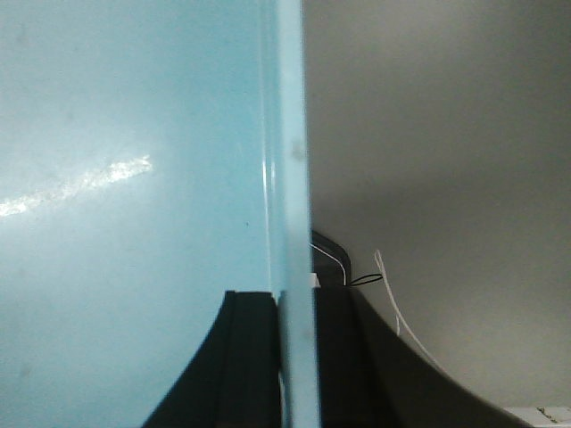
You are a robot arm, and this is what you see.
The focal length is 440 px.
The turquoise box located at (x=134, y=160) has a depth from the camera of 17.6cm.
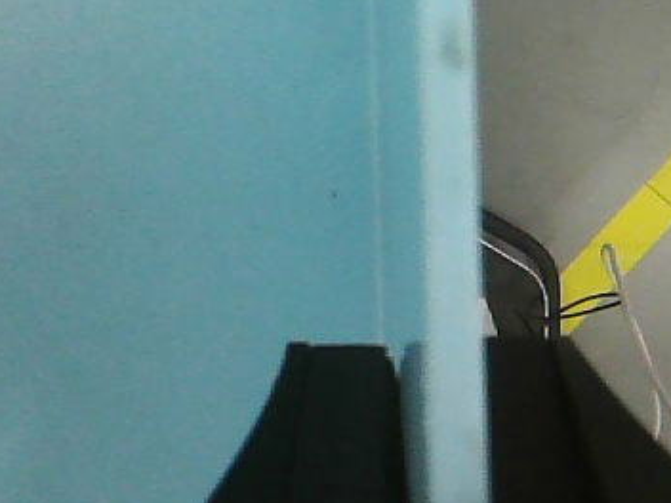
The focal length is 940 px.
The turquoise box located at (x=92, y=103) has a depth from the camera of 19.1cm.
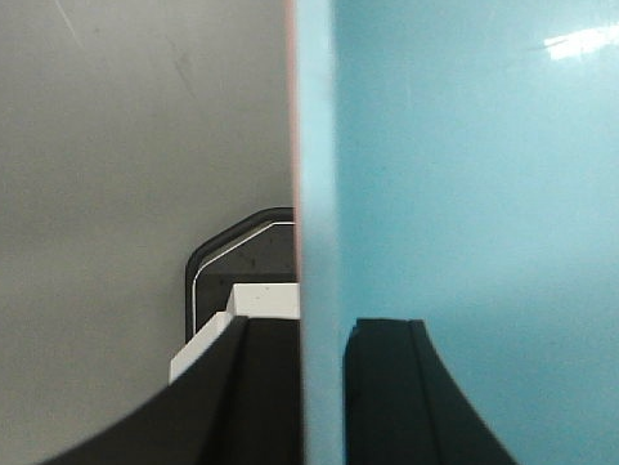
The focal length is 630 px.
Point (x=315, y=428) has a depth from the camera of 9.0cm.
